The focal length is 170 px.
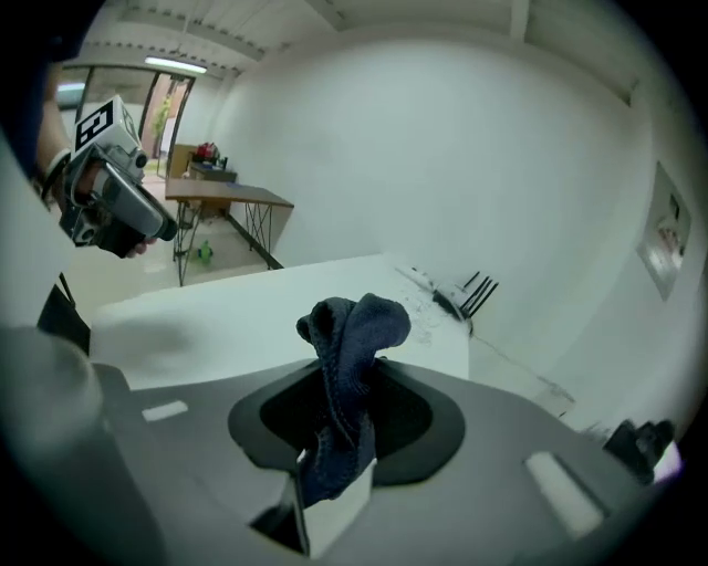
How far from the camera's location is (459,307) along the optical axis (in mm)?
619

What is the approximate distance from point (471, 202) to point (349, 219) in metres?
0.788

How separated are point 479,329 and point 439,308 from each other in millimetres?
445

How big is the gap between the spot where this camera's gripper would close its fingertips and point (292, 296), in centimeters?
32.6

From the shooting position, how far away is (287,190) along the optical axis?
1455 mm

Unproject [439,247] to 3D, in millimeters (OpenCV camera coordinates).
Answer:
(509, -171, 882)

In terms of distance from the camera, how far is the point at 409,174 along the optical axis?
87.9 centimetres

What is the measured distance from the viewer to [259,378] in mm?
69

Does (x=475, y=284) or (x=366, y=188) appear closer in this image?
(x=475, y=284)

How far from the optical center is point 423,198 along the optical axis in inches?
34.44

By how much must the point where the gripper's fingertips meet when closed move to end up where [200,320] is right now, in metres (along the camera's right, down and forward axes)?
(-0.269, 0.027, 0.134)

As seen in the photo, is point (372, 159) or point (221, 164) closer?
point (372, 159)

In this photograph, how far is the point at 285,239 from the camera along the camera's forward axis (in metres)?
1.580

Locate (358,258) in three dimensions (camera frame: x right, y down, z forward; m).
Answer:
(0.039, -0.092, 0.808)

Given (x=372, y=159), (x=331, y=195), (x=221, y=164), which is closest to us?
(x=372, y=159)

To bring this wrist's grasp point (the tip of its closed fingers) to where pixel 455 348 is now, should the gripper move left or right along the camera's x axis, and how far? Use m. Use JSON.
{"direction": "right", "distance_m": 0.348}

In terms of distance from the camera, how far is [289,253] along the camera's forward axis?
1589mm

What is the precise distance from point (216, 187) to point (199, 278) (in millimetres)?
820

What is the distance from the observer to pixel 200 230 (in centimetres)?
180.1

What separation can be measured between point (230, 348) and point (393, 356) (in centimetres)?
33.3

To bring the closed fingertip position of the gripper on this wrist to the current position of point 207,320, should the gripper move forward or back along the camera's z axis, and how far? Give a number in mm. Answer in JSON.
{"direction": "forward", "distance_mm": 141}

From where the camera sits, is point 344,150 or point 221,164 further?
point 221,164

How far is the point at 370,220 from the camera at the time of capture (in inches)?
42.58

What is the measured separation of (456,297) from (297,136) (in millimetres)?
1834

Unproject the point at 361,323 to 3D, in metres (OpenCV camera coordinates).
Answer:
(0.006, 0.026, 0.091)

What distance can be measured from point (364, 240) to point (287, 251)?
2.865ft

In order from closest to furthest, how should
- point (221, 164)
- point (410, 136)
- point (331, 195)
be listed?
point (410, 136) < point (331, 195) < point (221, 164)
